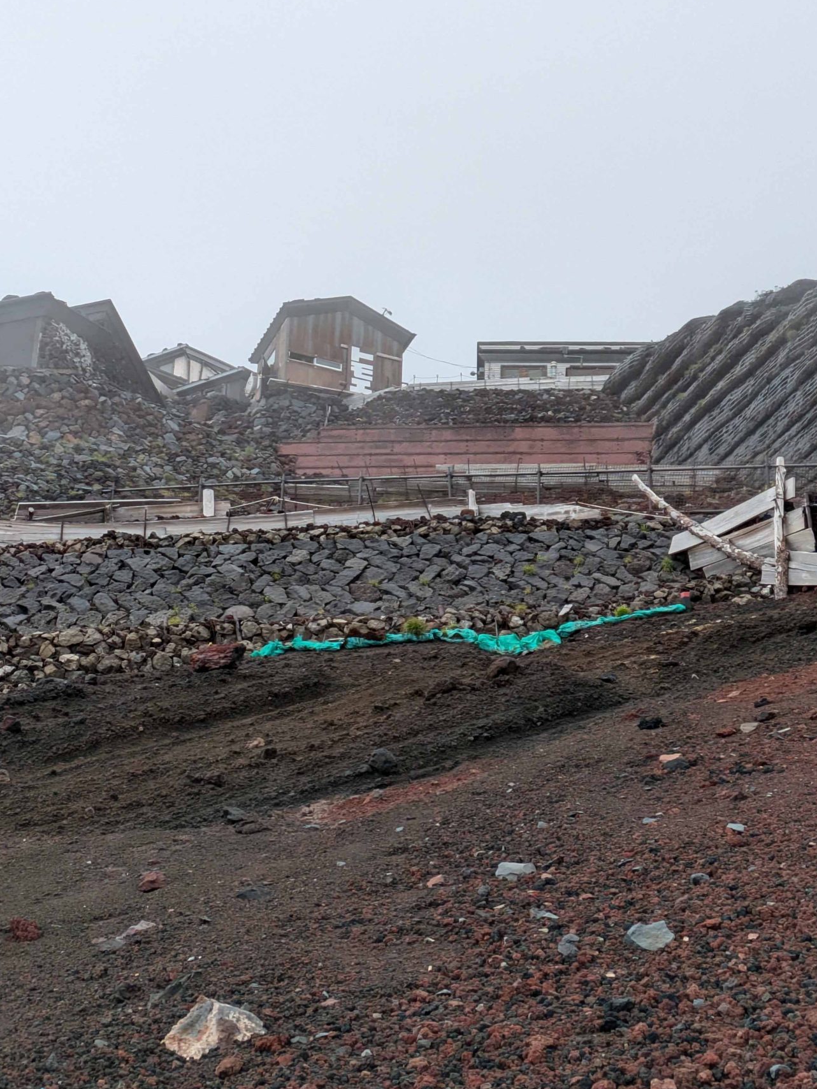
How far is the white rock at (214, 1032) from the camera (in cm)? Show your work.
Edge pixels: (164, 1045), (252, 1013)
Actual size ≈ 30.8 cm
Size in the image = √((252 - 164)² + (1045 - 1013)²) = 94 px
Focal length ≈ 1080 px
Distance = focal length × actual size / size in the image = 1080 × 30.8 / 94 = 353.9 cm
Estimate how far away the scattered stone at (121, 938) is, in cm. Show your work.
Edge pixels: (97, 948), (156, 924)
Actual size ≈ 27.2 cm
Size in the image = √((156 - 97)² + (948 - 924)²) = 64 px
Distance = focal length × actual size / size in the image = 1080 × 27.2 / 64 = 459.0 cm
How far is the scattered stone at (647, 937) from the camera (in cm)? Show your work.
Edge pixels: (626, 938), (673, 933)
Actual size ≈ 17.4 cm
Size in the image = √((673 - 626)² + (938 - 933)²) = 47 px
Distance = focal length × actual size / size in the image = 1080 × 17.4 / 47 = 399.8 cm
